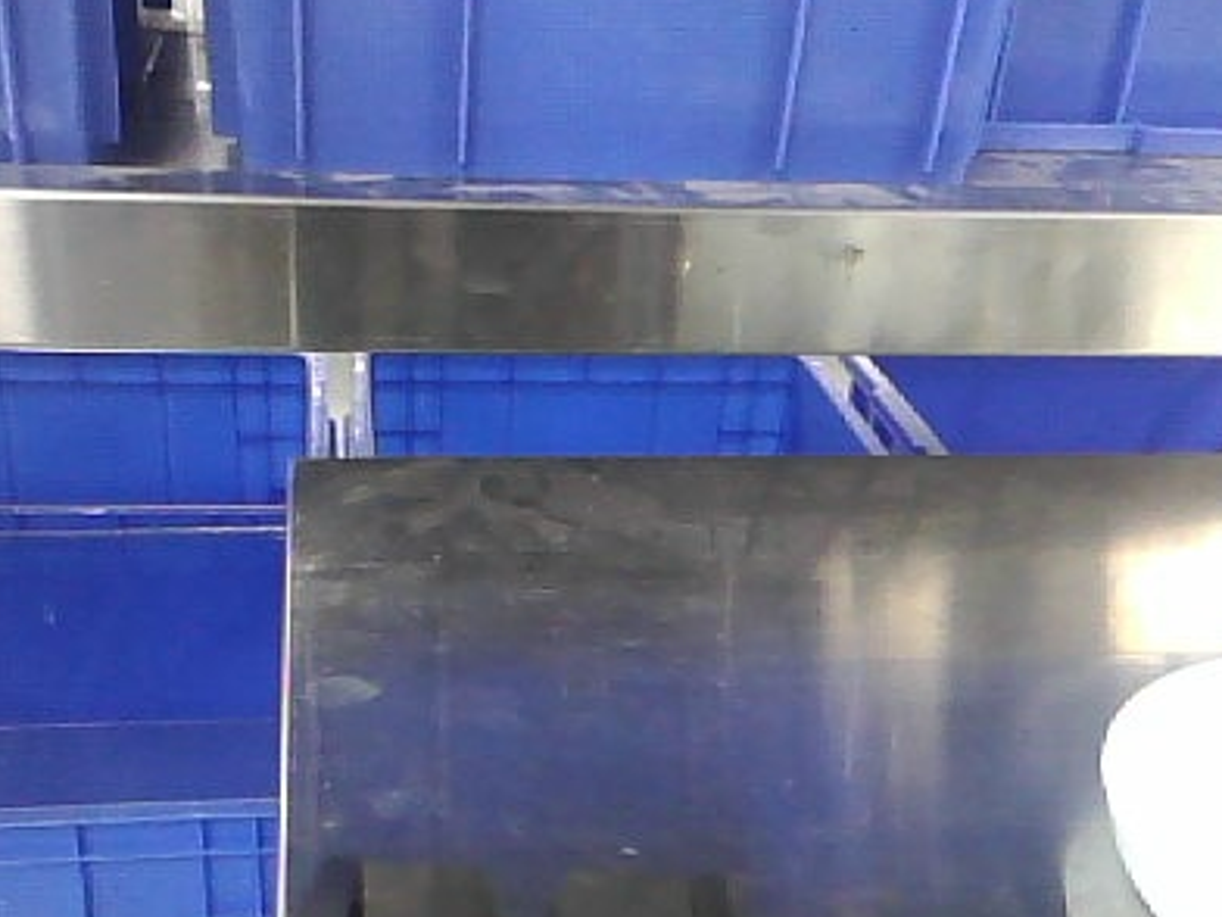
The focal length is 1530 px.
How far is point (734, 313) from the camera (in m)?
0.599
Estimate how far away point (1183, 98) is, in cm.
71.7
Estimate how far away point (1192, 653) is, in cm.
50.7
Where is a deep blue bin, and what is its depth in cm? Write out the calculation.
Location: (487, 67)
Opposite edges: (216, 68), (995, 68)
Apparent size = 995 - 216 = 779 px
Real size ≈ 30.1 cm
Distance = focal length × real size / apparent size = 1530 × 30.1 / 779 = 59.1 cm
